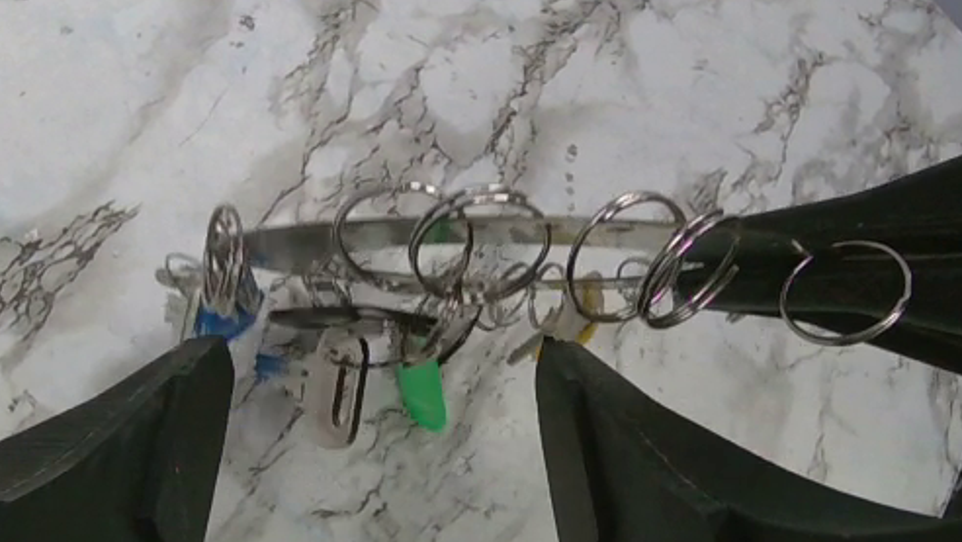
Prompt: Along the approach direction, how far is the green tag at column 421, row 388 past the fingertips in centimetres?
Response: 7.2

